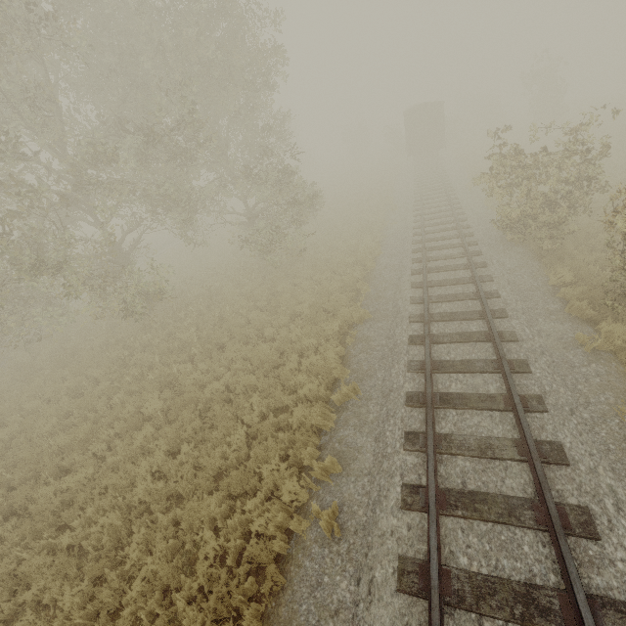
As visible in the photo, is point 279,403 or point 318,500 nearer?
point 318,500

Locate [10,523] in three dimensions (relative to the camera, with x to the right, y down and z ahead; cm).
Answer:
(-680, 474, 703)

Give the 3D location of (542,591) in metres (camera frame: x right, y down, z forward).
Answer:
(2.75, 3.33, 3.75)

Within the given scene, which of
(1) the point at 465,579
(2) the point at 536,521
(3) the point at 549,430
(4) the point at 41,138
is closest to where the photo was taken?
(1) the point at 465,579

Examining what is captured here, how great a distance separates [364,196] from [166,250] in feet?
59.5

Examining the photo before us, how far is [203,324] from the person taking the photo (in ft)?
44.4

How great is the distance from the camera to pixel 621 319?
7.75m

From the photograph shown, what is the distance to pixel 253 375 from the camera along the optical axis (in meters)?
9.98

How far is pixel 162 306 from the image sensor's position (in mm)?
16391

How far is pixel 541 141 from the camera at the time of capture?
26.7 metres

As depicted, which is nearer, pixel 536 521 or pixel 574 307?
pixel 536 521

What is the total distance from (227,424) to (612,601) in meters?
6.89

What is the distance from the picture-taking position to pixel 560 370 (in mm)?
6594

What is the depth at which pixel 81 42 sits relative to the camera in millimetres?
8219

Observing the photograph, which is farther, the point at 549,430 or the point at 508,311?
the point at 508,311

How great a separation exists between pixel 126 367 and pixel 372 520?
10.6 metres

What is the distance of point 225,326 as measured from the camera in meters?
12.2

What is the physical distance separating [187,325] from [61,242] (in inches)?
199

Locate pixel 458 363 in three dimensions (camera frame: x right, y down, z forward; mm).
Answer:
(3341, 1159, 7199)

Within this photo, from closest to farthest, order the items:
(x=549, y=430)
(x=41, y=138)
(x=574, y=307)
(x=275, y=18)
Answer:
(x=549, y=430)
(x=574, y=307)
(x=41, y=138)
(x=275, y=18)

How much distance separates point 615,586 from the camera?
3.67 metres
